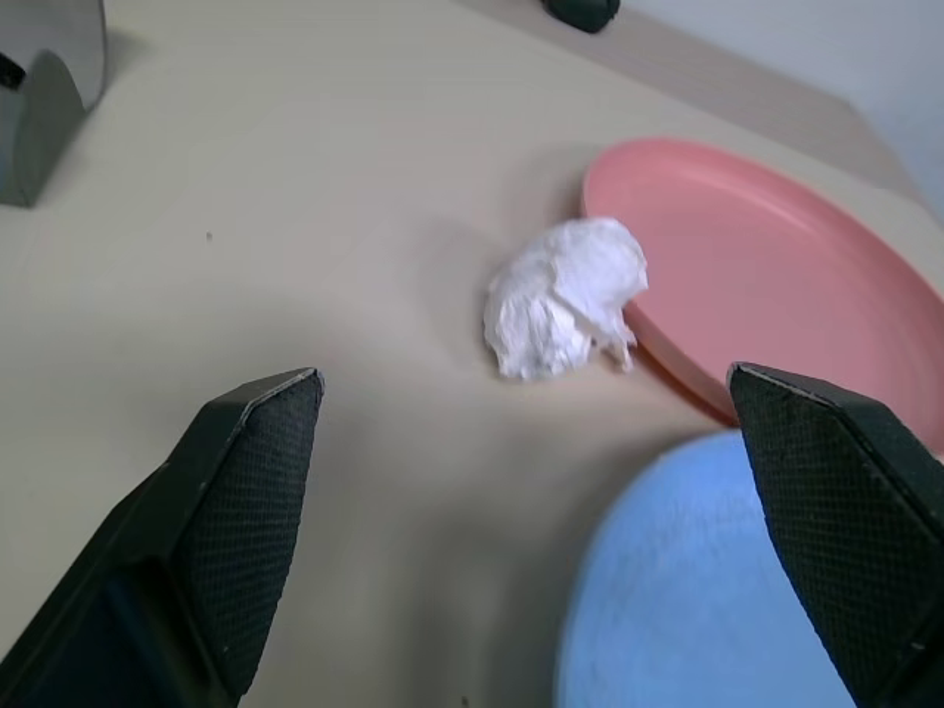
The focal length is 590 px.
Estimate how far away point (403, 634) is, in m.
0.137
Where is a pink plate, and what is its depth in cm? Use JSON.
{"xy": [863, 310], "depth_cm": 30.1}
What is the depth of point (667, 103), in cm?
43.5
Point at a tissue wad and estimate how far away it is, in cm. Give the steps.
Pixel: (558, 298)
Opposite edges: (486, 306), (637, 292)
Size in pixels = sqrt((637 - 486)^2 + (306 - 292)^2) = 152 px
True size ≈ 5.3 cm
Depth = focal length * true size / size in pixels = 590 * 5.3 / 152 = 20.6 cm
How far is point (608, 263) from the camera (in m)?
0.197
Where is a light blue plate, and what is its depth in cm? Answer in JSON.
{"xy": [686, 618], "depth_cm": 15.3}
